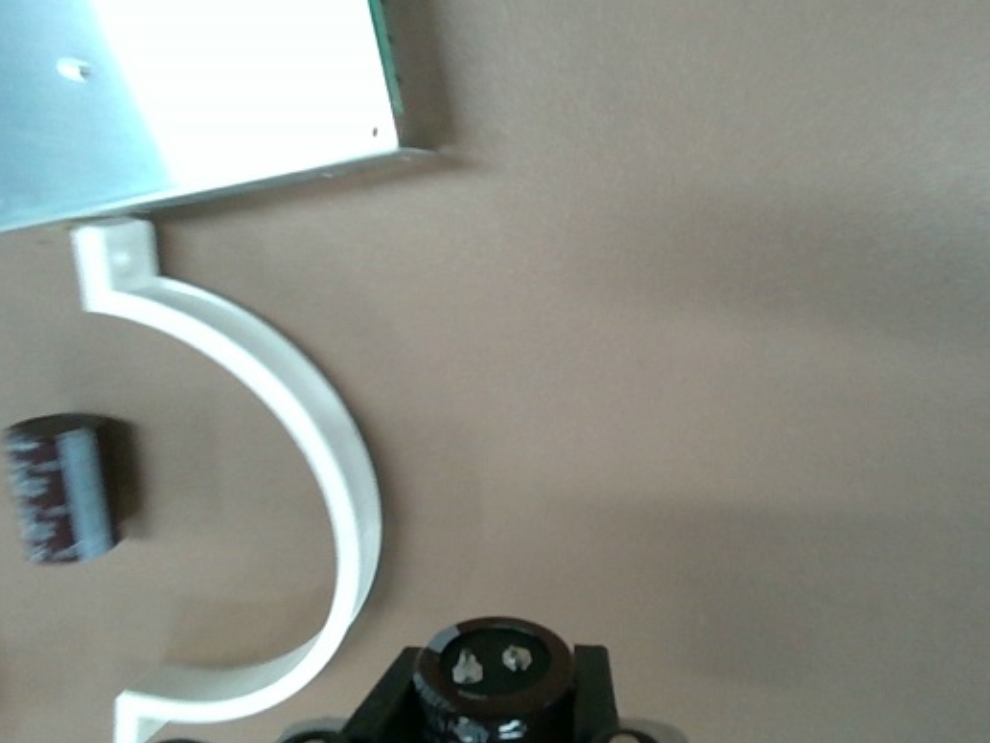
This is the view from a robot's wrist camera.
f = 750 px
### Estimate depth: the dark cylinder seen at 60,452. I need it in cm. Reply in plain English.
Along the camera's viewing axis, the dark cylinder seen at 60,452 is 24 centimeters out.

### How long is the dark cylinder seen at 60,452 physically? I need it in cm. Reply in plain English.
Judging from the image, the dark cylinder seen at 60,452 is about 5 centimeters long.

